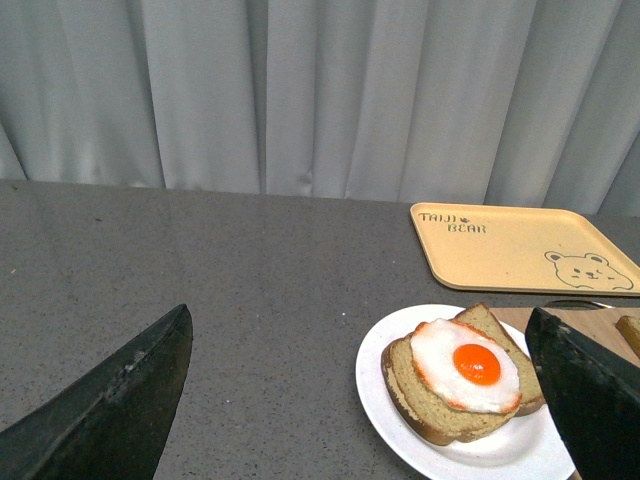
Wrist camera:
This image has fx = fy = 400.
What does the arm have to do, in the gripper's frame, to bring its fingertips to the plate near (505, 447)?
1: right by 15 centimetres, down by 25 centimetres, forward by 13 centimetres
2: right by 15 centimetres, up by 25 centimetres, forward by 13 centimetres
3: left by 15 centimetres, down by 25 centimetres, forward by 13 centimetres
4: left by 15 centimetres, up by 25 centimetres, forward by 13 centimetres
1
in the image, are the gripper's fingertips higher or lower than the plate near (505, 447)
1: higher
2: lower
1
